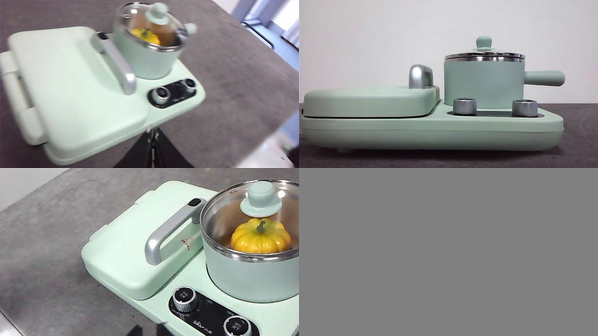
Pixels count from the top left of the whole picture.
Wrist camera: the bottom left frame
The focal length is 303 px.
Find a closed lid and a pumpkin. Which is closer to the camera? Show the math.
Closed lid: at (263, 202), depth ~ 36.9 cm
Pumpkin: at (260, 236), depth ~ 42.7 cm
Compare the depths: 36.9 < 42.7
Answer: closed lid
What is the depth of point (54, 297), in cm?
58.6
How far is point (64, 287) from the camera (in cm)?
60.0
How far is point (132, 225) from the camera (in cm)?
54.2
